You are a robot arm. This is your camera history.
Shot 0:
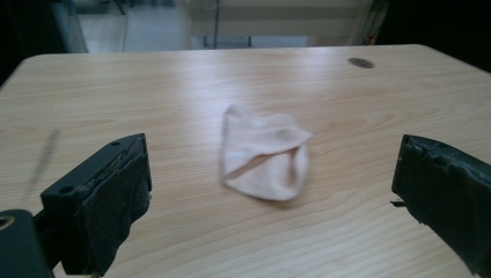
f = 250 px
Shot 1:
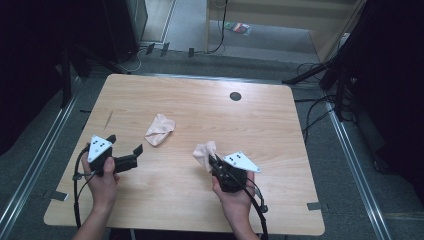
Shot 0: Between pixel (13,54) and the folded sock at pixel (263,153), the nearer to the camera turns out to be the folded sock at pixel (263,153).
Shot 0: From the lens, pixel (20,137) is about 23.7 centimeters away.
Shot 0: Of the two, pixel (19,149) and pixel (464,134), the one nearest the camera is pixel (19,149).
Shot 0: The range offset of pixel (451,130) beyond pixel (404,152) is 24.0 centimeters.
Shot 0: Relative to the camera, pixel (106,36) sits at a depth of 221.3 centimeters.
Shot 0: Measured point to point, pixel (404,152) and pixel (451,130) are 32.1 centimeters apart.
